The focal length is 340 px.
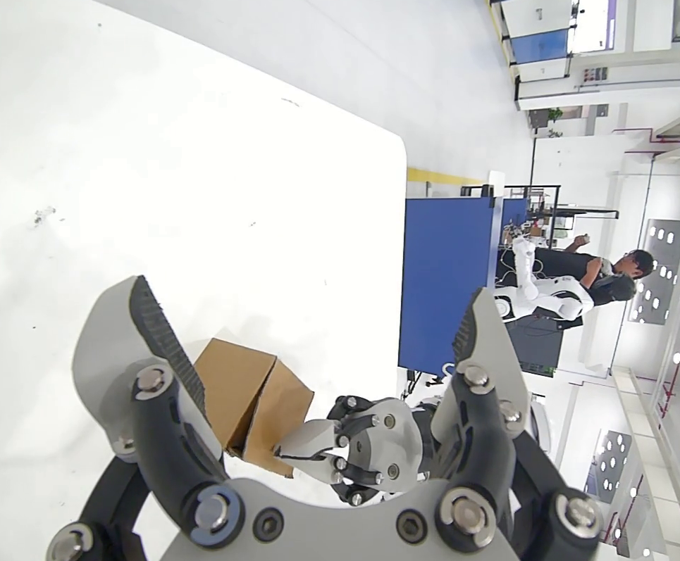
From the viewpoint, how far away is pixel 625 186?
6205mm

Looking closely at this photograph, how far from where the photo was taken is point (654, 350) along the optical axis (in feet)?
19.495

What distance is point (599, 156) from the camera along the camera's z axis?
637.6 centimetres

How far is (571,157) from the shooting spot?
259.28 inches

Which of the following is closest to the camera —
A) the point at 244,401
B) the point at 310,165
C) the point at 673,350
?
the point at 244,401

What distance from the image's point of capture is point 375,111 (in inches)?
83.27

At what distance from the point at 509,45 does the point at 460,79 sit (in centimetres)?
229.7

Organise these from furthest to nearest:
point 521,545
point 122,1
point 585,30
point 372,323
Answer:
point 585,30
point 122,1
point 372,323
point 521,545

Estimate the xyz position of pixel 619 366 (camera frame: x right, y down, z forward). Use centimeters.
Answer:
(541.0, 165.2, 624.2)

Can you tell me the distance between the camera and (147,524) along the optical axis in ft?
0.893

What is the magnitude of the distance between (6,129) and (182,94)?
12.7 centimetres

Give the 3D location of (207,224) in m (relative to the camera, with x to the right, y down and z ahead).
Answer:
(-0.119, -0.050, 0.302)

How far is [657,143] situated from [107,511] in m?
8.879

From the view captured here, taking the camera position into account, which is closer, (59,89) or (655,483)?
(59,89)

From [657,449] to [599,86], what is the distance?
249.37 inches

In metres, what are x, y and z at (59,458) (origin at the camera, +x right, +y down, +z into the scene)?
(-0.191, 0.121, 0.213)

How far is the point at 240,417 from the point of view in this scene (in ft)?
0.832

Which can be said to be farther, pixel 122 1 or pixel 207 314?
pixel 122 1

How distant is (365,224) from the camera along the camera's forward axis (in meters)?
0.565

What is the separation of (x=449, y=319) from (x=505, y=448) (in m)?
1.099

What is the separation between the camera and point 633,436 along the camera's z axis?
568.0cm

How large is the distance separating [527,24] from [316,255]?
18.976 ft

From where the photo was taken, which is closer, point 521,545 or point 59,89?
point 521,545
